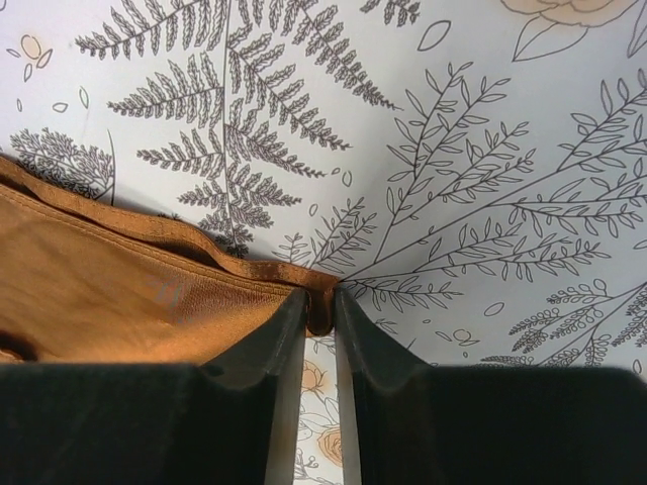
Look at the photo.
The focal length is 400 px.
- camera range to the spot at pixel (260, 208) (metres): 0.14
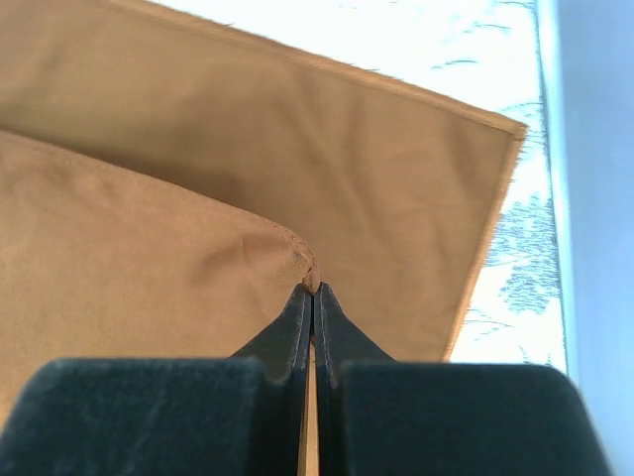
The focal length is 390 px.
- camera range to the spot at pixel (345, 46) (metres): 0.20
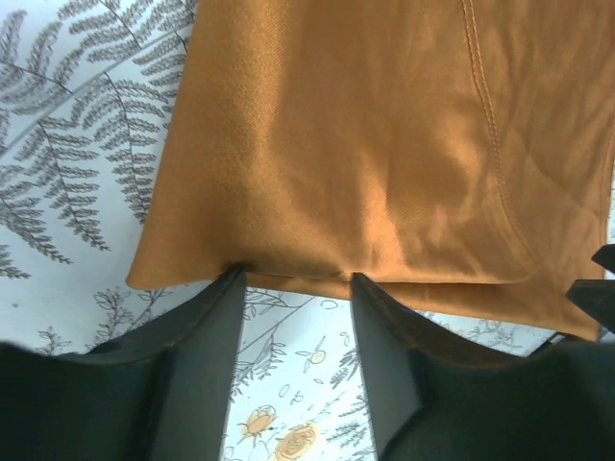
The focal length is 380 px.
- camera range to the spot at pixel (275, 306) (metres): 0.18
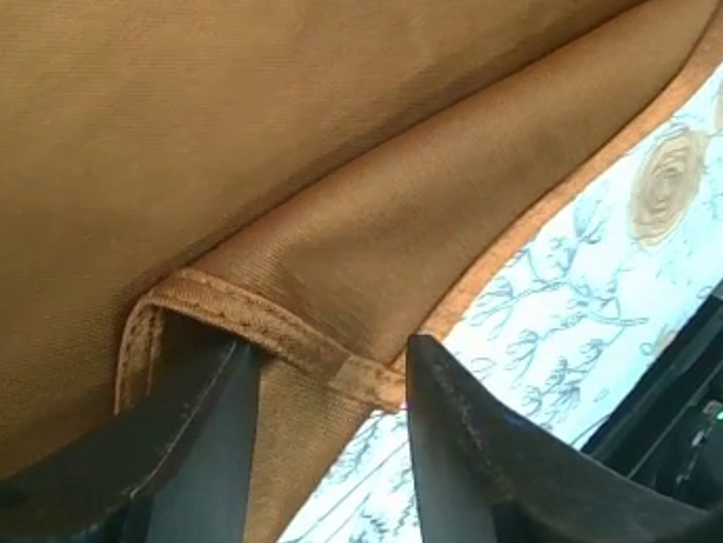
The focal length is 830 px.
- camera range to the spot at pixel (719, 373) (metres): 0.30
